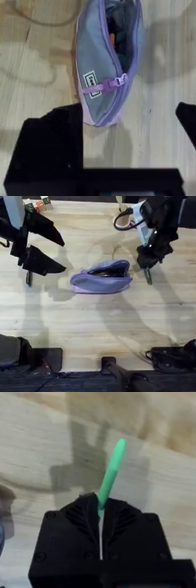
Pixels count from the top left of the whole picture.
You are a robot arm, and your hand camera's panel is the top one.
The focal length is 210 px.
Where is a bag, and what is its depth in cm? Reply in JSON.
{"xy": [100, 56], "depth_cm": 30.2}
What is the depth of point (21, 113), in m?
0.340
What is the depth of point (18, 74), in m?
0.355
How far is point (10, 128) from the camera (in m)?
0.331
